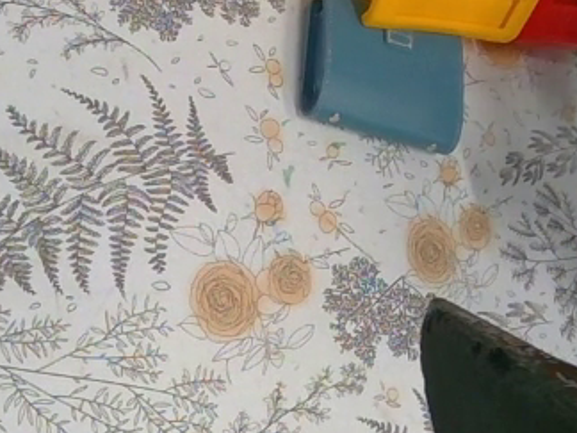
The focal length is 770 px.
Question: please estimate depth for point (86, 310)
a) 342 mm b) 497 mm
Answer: a)

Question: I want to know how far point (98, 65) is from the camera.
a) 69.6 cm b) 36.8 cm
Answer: b)

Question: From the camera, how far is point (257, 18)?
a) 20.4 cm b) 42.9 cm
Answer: b)

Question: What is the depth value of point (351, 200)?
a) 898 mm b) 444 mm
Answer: b)

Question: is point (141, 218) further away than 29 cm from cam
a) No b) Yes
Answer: b)

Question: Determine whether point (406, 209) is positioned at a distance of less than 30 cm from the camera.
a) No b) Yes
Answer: a)

